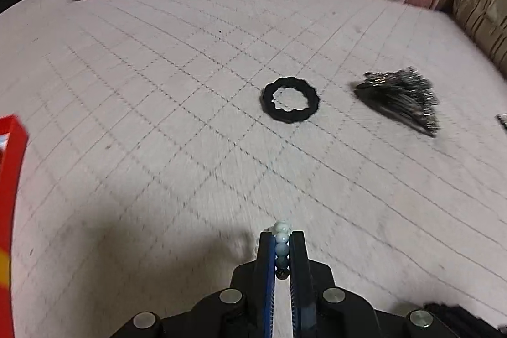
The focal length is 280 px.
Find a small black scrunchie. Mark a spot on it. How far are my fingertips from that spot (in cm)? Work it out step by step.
Where the fingertips would meet: at (282, 240), depth: about 13.1 cm
Small black scrunchie: at (280, 114), depth: about 25.7 cm
Ahead = object depth - fingertip depth = 25.7 - 13.1 = 12.6 cm
Right of the fingertips: about -0.2 cm
Down from the fingertips: about -8.4 cm
Distance = sqrt(ahead^2 + right^2 + down^2) = sqrt(12.6^2 + (-0.2)^2 + (-8.4)^2) = 15.1 cm
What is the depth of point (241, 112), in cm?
25.4
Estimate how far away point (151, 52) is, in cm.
27.7
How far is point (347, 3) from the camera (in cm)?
43.2
